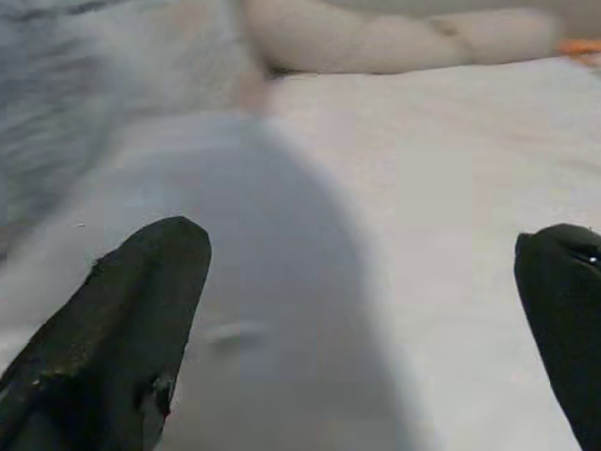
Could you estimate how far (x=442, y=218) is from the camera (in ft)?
1.831

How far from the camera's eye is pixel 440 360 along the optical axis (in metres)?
0.380

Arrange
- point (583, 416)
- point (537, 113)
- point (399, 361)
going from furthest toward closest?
point (537, 113)
point (399, 361)
point (583, 416)

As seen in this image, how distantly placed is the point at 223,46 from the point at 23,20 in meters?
0.498

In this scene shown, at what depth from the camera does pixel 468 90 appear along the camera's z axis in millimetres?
941

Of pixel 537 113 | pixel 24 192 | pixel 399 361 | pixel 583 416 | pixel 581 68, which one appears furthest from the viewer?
pixel 581 68

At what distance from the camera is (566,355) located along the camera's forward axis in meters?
0.081

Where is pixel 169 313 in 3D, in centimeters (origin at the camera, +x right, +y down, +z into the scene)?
(-2.2, 1.5, 8.3)

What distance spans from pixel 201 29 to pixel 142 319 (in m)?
0.721

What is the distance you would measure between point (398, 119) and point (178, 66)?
40.1 cm

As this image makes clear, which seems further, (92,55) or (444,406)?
(92,55)

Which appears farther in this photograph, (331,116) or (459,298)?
(331,116)

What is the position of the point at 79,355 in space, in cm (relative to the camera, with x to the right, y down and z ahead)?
(-2.6, 1.6, 6.1)

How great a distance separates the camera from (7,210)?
28.8 cm

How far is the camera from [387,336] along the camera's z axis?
1.328 ft

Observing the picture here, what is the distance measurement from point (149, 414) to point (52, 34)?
0.375 meters

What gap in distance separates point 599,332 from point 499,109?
2.850ft

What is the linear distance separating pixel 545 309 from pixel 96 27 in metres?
0.450

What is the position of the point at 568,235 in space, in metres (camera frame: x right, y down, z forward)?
(0.046, 0.002, 0.083)

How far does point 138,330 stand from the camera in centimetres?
7.1

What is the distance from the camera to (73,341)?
0.206 feet

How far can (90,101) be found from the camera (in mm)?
399

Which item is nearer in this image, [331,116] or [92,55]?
[92,55]
